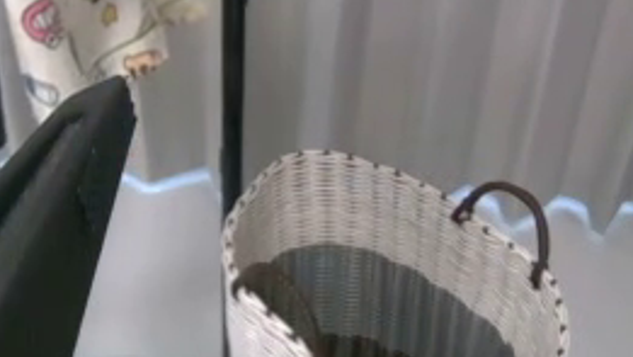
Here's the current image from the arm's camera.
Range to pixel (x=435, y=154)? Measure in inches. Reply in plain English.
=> The camera is separated from pixel (x=435, y=154) by 63.2 in.
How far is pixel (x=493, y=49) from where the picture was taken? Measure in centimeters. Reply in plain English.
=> Looking through the camera, pixel (x=493, y=49) is about 146.3 cm away.
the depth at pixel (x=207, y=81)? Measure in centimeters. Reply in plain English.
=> The camera sees pixel (x=207, y=81) at a depth of 153.8 cm.
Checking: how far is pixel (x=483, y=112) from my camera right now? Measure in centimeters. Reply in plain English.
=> From where the picture was taken, pixel (x=483, y=112) is about 154.8 cm away.
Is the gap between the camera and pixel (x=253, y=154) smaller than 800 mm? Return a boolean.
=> False
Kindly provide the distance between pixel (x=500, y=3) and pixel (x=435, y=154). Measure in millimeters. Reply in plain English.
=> The 3D distance between pixel (x=500, y=3) and pixel (x=435, y=154) comes to 350 mm.
